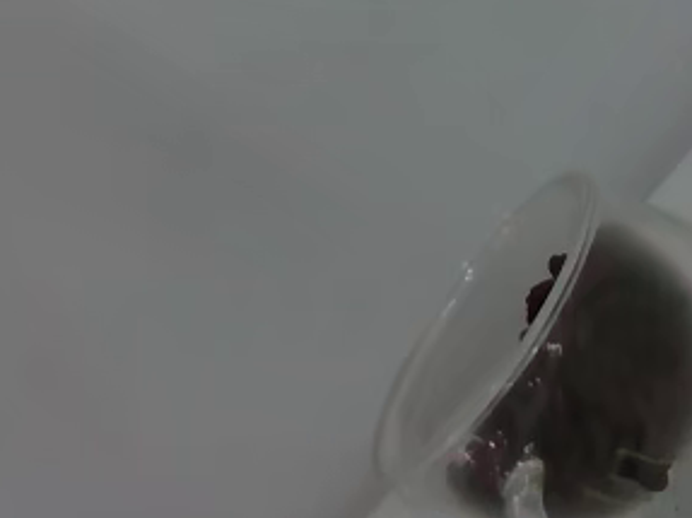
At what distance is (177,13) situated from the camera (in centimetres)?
55.3

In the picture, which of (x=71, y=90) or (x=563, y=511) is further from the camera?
(x=71, y=90)

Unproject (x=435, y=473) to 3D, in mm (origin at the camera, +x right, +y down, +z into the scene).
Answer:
(20, 48, 325)

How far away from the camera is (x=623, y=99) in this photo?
54.1cm

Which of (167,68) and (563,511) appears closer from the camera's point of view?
(563,511)

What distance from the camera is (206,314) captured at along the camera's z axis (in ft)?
1.989

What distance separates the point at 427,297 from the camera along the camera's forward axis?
0.587 meters

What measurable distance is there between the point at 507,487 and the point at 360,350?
290mm

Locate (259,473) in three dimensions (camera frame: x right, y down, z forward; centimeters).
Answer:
(-3.8, 9.3, 63.6)

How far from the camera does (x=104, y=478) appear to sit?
64.9 centimetres

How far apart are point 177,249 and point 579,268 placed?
0.992 ft

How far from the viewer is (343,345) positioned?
1.977 feet

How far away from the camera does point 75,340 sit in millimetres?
620

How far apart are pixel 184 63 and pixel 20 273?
0.392 feet

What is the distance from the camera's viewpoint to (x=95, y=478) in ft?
2.131

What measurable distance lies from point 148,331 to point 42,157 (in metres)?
0.085

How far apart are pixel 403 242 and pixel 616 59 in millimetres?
111

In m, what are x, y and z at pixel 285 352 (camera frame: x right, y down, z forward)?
(-0.025, 0.039, 0.608)

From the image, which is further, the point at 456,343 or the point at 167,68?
the point at 167,68

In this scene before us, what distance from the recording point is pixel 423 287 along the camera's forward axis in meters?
0.586

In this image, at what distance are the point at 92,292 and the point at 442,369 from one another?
10.38 inches
